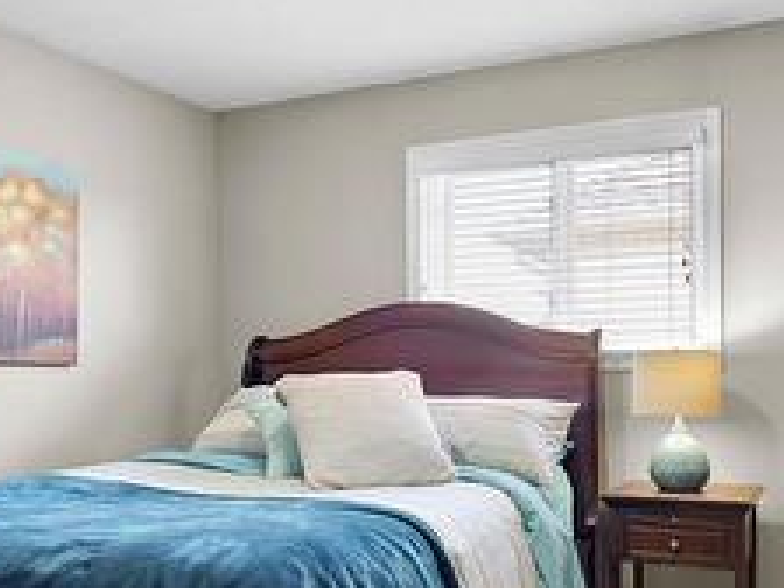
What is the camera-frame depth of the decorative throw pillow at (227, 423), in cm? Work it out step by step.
Opposite edges: (191, 445), (263, 445)
Physical size across the view ~ 28.7 cm
Size in the image = 263 - 191 = 72 px
Focal length ~ 850 px
Distance from the camera = focal length * physical size / size in the image = 850 * 28.7 / 72 = 338.8 cm
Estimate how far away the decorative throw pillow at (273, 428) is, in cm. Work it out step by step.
Opposite edges: (261, 388), (287, 479)
Physical size across the view ~ 34.4 cm
Size in the image = sqrt((287 - 261)**2 + (479 - 388)**2) = 95 px
Distance from the camera = focal length * physical size / size in the image = 850 * 34.4 / 95 = 307.8 cm
